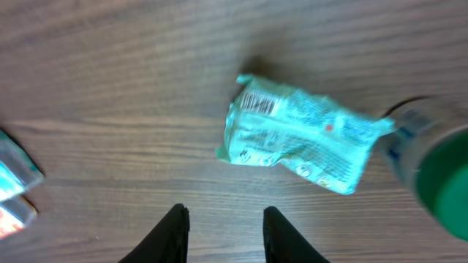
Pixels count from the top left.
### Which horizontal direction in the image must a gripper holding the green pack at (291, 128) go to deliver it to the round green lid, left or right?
right

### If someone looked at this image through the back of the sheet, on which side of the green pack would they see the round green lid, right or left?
left

